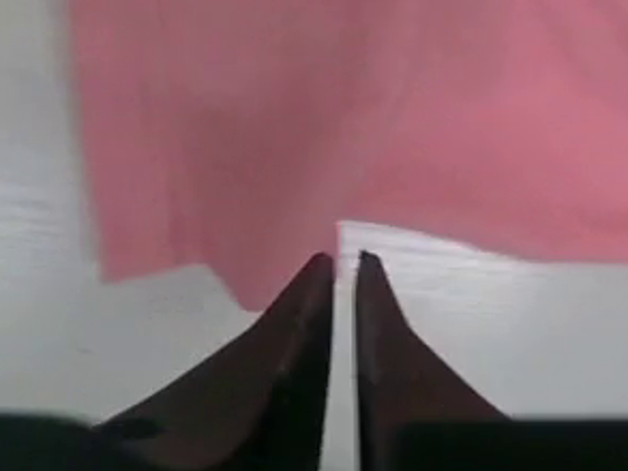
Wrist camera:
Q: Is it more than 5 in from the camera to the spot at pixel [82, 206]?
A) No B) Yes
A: B)
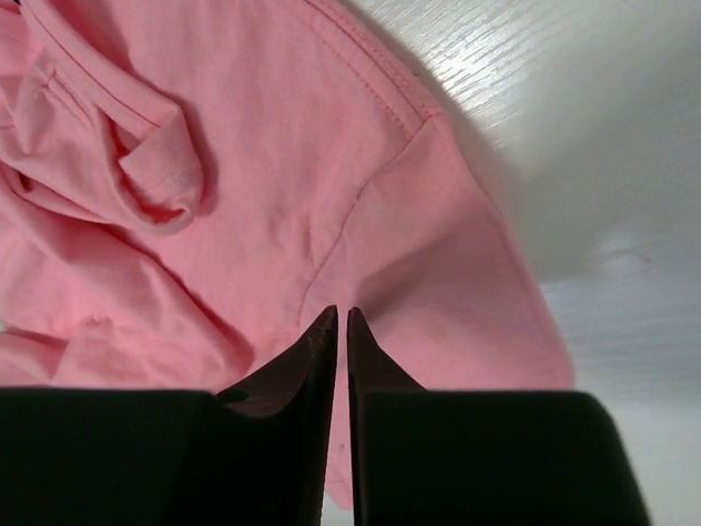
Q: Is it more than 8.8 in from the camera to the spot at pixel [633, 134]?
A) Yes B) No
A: B)
